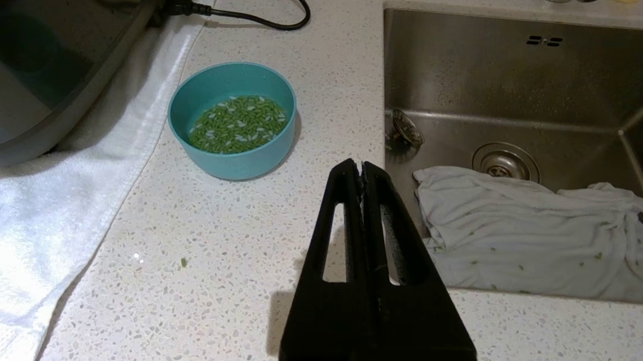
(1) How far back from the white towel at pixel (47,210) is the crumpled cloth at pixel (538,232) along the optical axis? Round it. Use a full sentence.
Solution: Subtracting the depth of the white towel at pixel (47,210) from that of the crumpled cloth at pixel (538,232) gives 23 cm.
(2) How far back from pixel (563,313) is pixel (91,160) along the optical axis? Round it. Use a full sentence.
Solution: Subtracting the depth of pixel (563,313) from that of pixel (91,160) gives 7 cm.
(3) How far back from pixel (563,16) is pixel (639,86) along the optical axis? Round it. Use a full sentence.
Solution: Subtracting the depth of pixel (563,16) from that of pixel (639,86) gives 8 cm.
